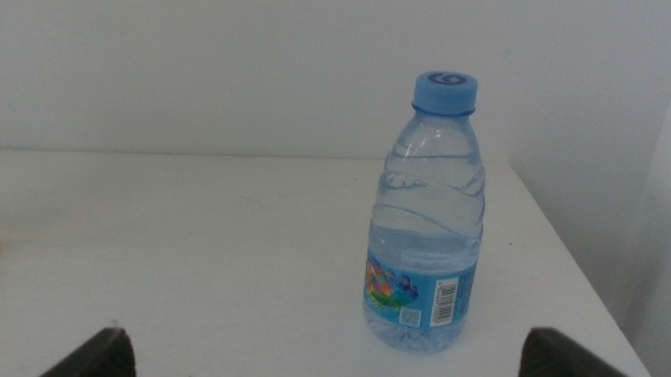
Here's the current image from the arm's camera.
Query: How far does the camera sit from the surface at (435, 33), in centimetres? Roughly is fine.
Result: 60
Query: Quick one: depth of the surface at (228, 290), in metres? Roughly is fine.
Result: 0.42
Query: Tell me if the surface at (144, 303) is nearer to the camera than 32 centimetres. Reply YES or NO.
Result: NO
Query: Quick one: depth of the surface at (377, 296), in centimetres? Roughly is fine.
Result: 36
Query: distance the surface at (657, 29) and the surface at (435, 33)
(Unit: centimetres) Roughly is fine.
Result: 20
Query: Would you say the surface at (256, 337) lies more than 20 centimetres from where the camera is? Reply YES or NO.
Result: YES
